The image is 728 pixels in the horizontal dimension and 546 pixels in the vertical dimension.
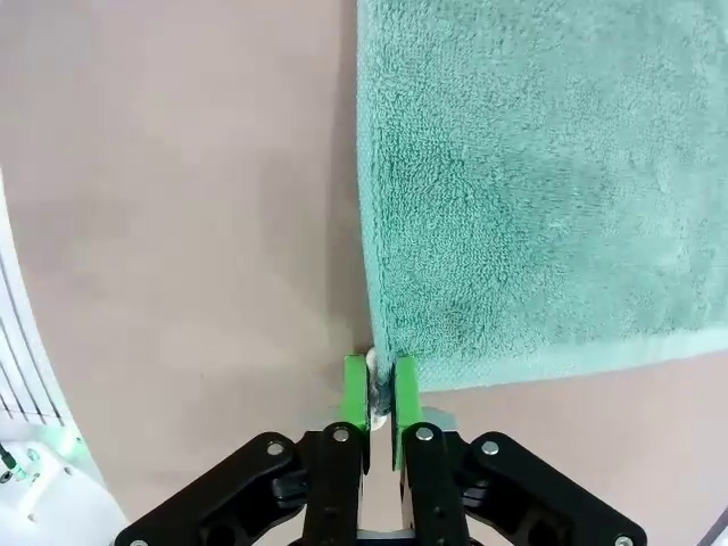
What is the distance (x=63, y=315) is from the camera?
14.7cm

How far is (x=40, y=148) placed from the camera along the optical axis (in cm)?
12.0

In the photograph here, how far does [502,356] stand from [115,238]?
0.535 feet

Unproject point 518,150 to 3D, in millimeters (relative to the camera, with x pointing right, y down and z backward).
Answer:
(54, -46, -134)

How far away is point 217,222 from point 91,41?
0.088 metres

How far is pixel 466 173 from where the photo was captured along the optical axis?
5.36 inches

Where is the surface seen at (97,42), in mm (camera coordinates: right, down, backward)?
(-97, -87, -108)

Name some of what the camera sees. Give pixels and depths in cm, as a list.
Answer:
- towel (535, 183): 13.9 cm

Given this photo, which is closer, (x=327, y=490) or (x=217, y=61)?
(x=327, y=490)

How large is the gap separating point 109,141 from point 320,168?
0.079 m

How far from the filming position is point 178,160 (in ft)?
0.424

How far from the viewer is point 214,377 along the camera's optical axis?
16.3 cm

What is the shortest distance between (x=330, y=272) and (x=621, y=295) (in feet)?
0.416

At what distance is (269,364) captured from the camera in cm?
16.2

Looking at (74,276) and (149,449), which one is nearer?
(74,276)

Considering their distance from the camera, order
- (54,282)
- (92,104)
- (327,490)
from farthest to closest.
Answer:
(54,282), (92,104), (327,490)

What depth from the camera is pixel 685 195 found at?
0.468 ft

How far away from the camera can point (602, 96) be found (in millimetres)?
128
